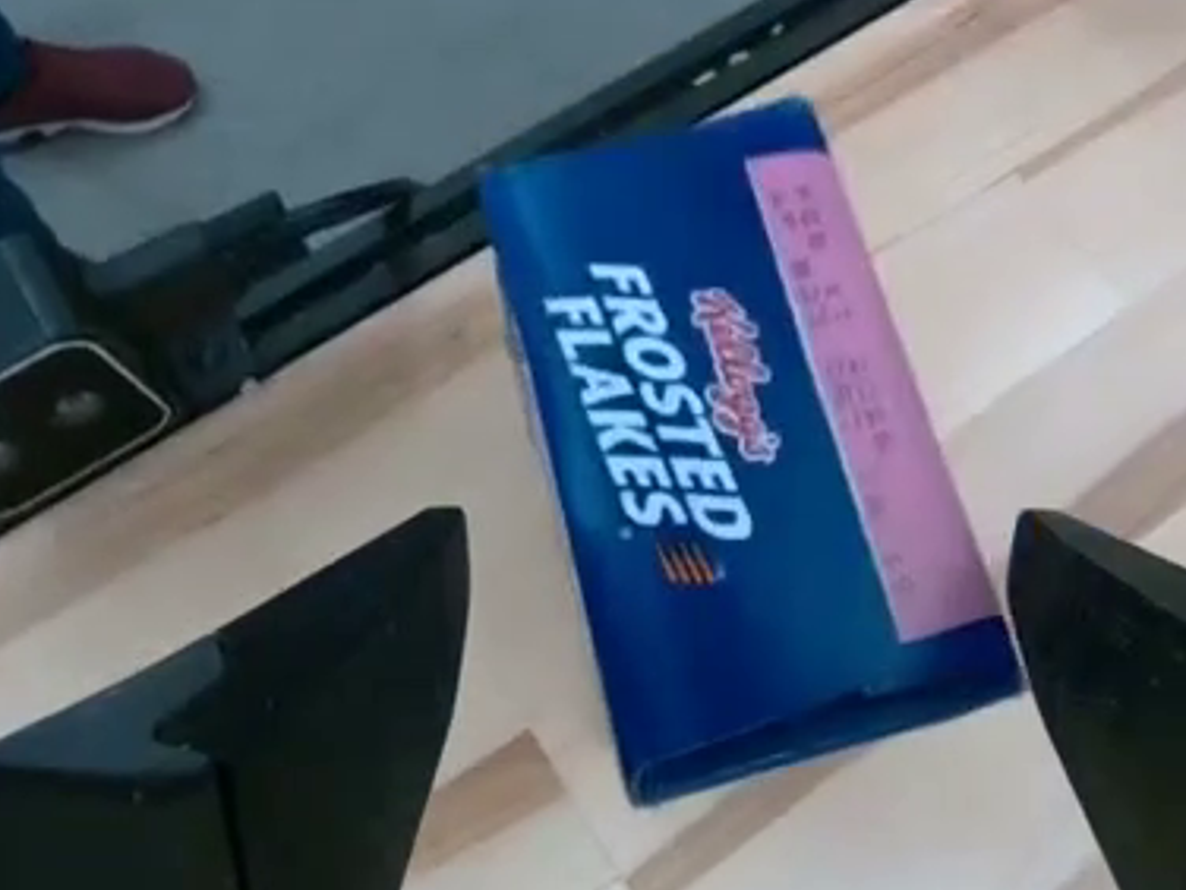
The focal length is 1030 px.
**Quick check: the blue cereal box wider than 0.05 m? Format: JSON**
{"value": false}

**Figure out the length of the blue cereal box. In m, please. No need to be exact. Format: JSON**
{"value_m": 0.06}

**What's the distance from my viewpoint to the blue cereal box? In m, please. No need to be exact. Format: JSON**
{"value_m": 0.10}

